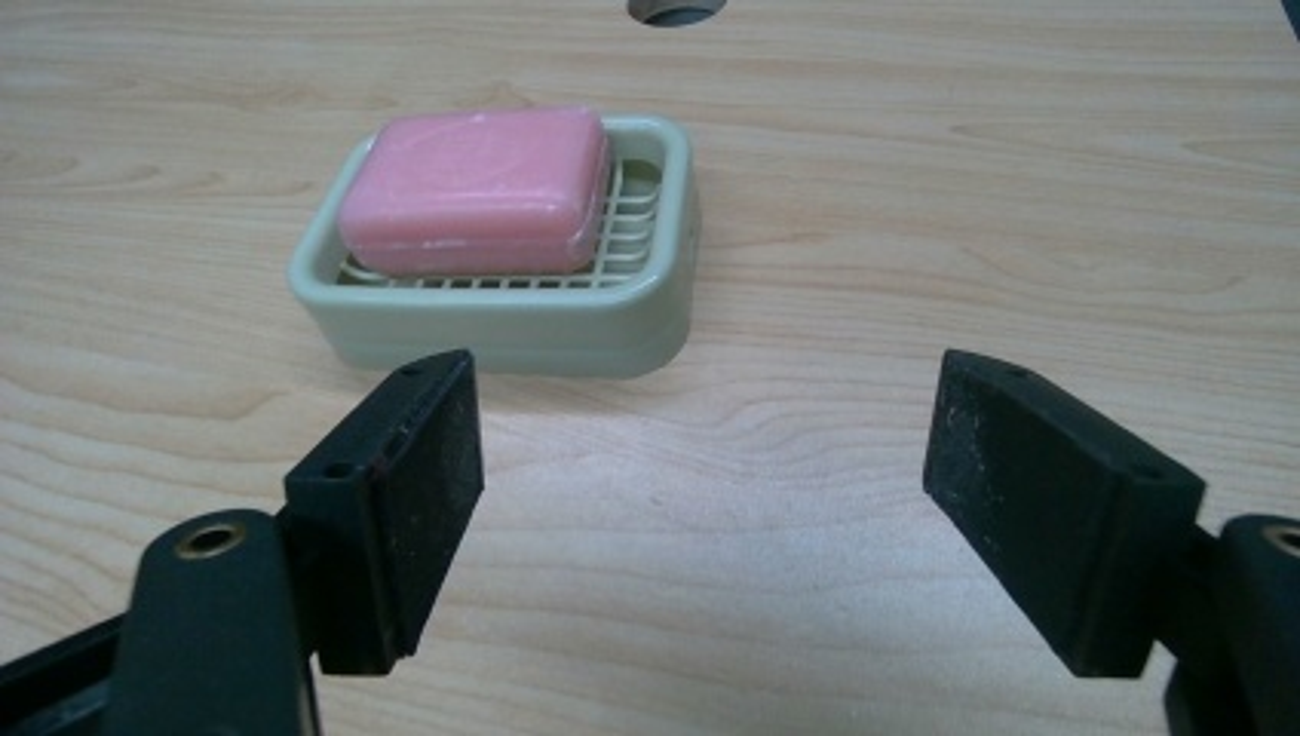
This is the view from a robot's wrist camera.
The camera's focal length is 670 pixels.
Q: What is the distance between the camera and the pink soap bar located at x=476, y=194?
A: 19 centimeters.
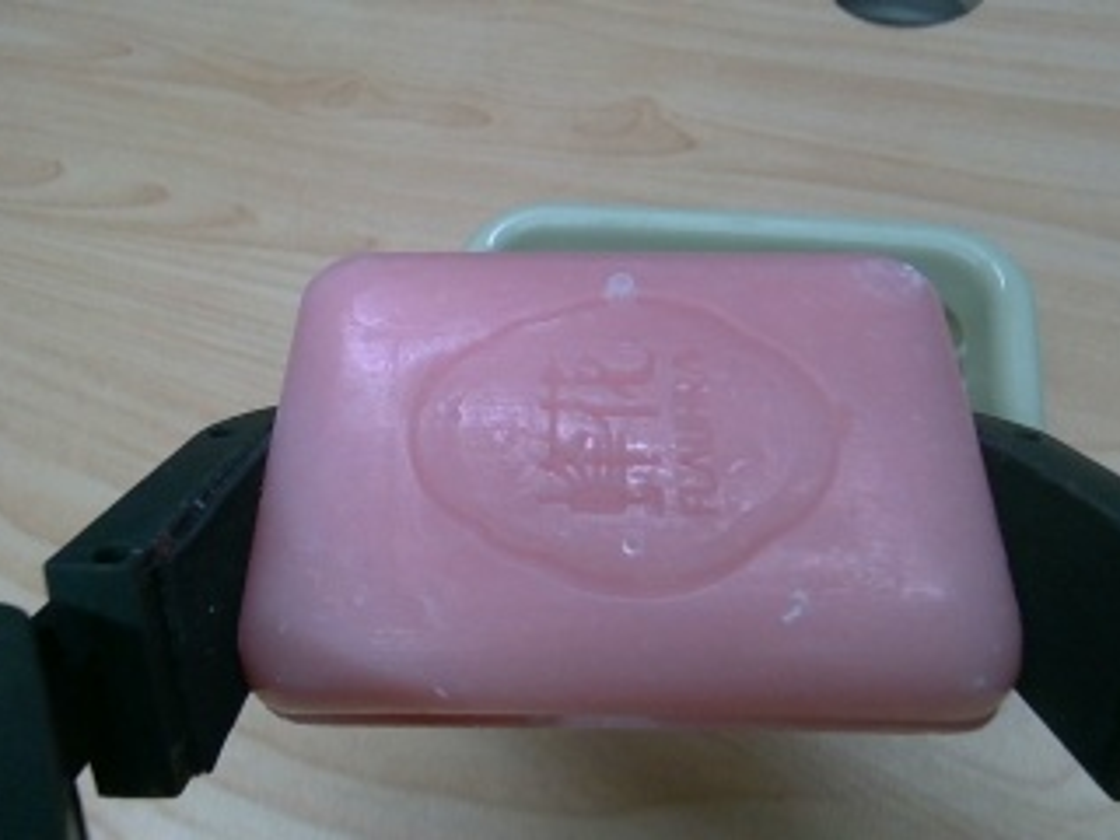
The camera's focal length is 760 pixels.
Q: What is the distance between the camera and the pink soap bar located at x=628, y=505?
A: 7 centimeters.
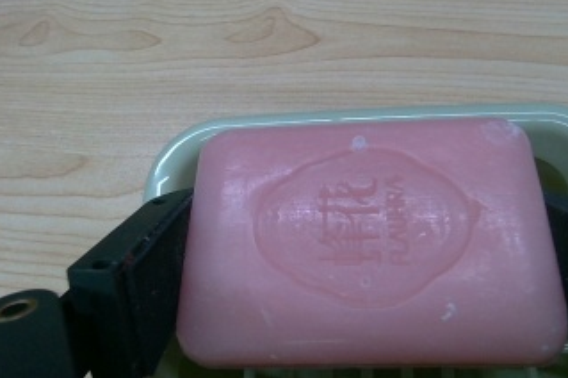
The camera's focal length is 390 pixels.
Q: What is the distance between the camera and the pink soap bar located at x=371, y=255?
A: 7 centimeters.
